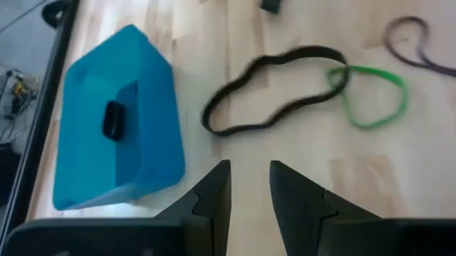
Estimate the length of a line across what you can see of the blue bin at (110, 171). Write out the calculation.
Physical span ≈ 13.6 cm
Edge pixels: (60, 122), (176, 107)
Span in the image = sqrt((176 - 60)^2 + (122 - 107)^2) = 117 px
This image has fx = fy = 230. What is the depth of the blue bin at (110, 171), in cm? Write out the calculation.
Distance = focal length * physical span / span in the image = 230 * 13.6 / 117 = 26.7 cm
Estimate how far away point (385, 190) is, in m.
0.17
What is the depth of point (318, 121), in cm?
20.2
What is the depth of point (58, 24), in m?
0.49
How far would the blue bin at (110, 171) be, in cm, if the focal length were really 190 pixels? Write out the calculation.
Distance = focal length * physical span / span in the image = 190 * 13.6 / 117 = 22.1 cm
